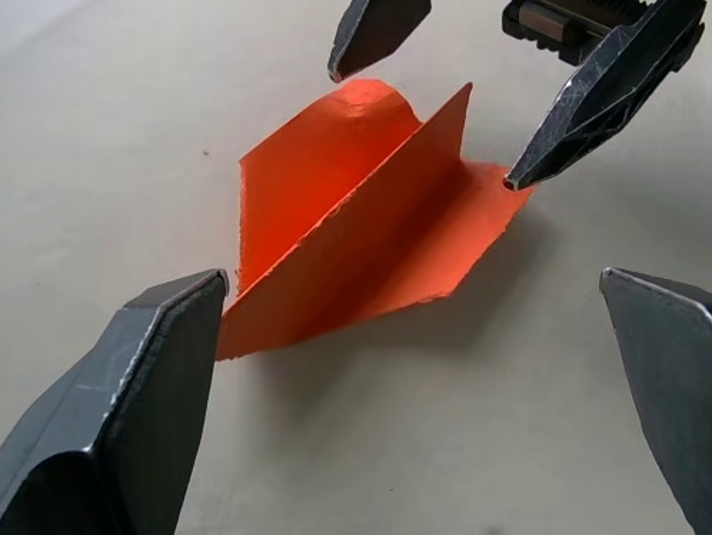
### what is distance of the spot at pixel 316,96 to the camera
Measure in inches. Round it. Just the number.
9

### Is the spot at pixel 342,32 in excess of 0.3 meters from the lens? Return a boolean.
False

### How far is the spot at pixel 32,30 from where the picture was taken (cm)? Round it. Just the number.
22

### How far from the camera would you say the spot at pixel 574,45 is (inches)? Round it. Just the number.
7

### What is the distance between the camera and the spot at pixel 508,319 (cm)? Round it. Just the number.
19

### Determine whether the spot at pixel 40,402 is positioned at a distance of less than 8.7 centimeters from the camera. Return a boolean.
True

